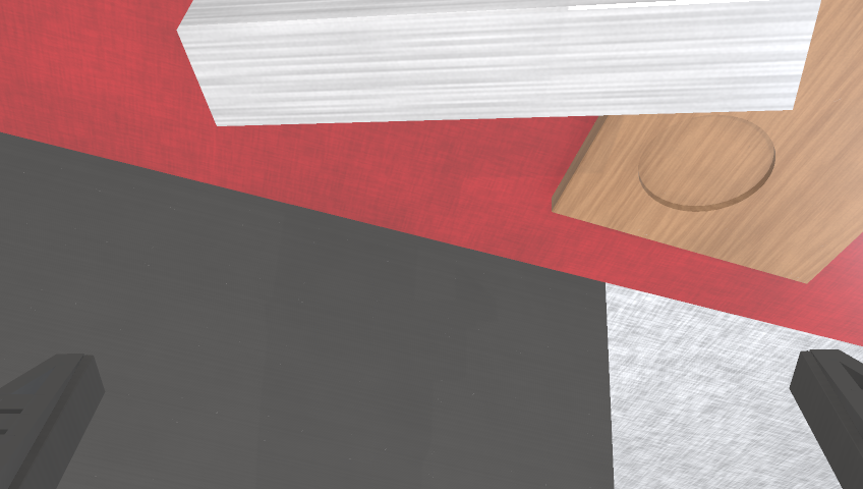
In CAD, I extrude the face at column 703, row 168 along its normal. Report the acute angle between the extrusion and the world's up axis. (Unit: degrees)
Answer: 0°
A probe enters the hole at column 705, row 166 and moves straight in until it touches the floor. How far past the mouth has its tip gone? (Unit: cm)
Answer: 0.3 centimetres
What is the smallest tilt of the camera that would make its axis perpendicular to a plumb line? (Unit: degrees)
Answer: 41°
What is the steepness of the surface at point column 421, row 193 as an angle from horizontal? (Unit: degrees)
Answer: 0°
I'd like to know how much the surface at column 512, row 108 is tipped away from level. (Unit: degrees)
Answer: 0°
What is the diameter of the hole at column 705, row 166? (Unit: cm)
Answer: 4.9 centimetres
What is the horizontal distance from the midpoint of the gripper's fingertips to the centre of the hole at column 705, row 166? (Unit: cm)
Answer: 14.6 centimetres
